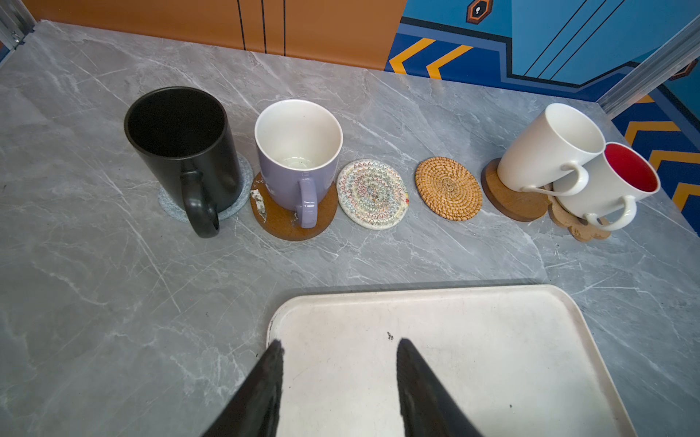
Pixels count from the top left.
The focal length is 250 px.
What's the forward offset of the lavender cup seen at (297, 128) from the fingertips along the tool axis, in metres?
The lavender cup seen at (297, 128): 0.236 metres.
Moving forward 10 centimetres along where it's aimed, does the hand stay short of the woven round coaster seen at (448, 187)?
Yes
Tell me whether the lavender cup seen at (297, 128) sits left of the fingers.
Yes
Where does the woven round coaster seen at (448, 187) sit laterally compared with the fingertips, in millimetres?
Approximately 168 millimetres right.
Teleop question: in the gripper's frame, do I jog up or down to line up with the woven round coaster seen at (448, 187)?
It's down in the gripper's frame.
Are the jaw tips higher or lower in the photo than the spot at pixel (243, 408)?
The jaw tips are higher in the photo.
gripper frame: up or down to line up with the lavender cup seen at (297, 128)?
The gripper should go up.
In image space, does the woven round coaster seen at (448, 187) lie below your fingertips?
No.
